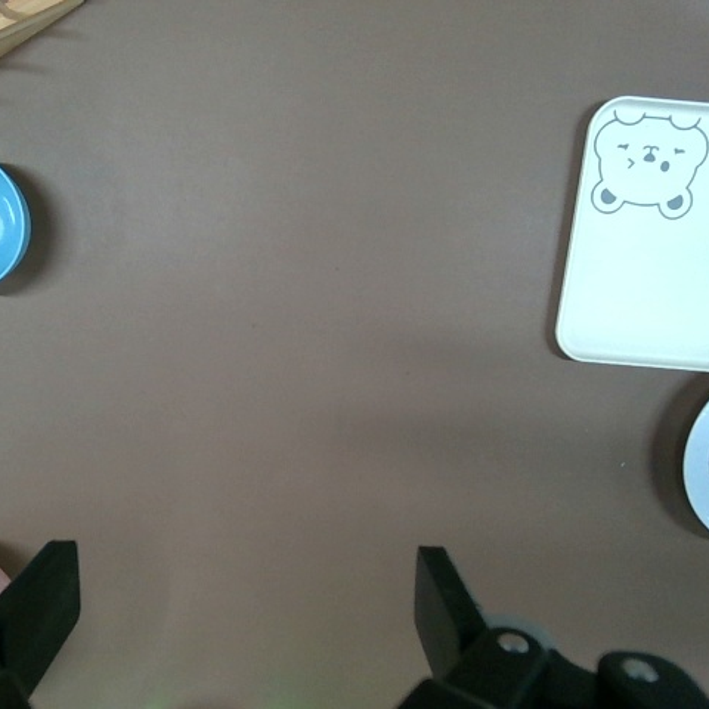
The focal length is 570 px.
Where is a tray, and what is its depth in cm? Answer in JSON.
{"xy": [659, 257], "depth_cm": 59.5}
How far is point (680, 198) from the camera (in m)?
0.585
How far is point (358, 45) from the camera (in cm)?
56.3
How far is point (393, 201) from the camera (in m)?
0.588
